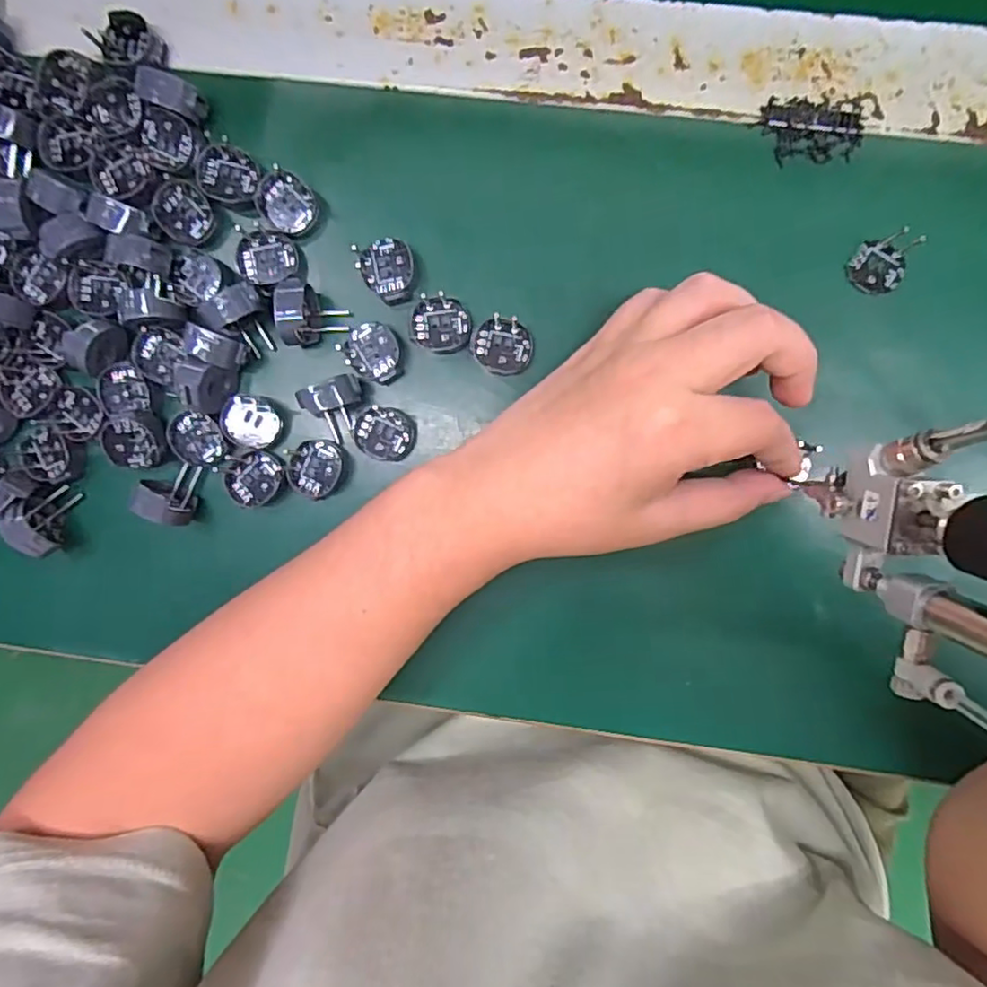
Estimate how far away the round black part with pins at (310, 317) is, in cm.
29.3
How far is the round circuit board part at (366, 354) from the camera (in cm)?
29.9
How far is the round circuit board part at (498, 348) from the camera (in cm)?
29.7
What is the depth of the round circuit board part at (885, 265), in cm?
28.5
